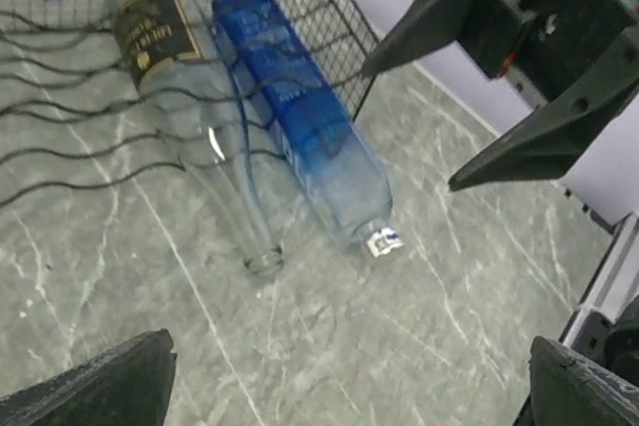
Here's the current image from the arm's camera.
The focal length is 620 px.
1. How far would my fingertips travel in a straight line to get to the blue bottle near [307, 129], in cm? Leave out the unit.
43.4
